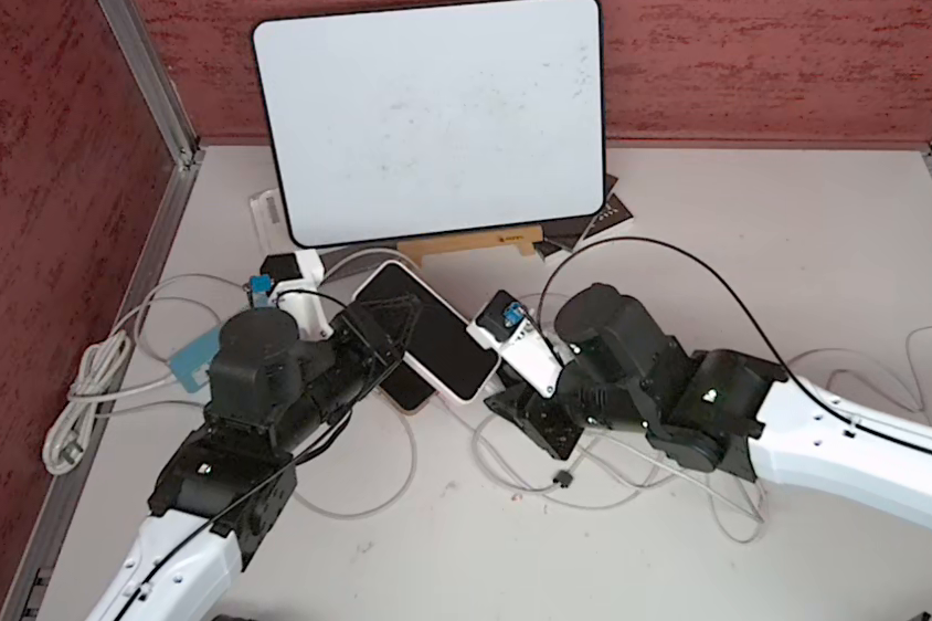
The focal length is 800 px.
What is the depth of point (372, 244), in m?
1.046
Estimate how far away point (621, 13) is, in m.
1.088
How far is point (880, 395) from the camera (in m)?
0.969
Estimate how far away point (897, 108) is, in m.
1.218
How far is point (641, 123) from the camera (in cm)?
125.4
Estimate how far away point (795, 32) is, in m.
1.112
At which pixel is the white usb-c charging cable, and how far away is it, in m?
(411, 437), 0.935 m
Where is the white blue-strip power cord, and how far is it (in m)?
(107, 354), 0.999 m
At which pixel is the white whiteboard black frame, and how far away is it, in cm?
(411, 118), 99.2 cm
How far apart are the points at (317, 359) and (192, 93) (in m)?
0.686
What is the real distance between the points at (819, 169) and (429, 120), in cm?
62.3
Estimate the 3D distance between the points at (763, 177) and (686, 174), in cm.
11.8
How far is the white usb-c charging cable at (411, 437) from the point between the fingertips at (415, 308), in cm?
23.3
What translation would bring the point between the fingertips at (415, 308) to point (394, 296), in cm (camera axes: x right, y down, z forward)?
-1.8, -1.3, -1.4
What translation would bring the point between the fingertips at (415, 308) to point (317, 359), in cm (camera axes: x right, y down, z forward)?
-6.8, 3.1, -10.3
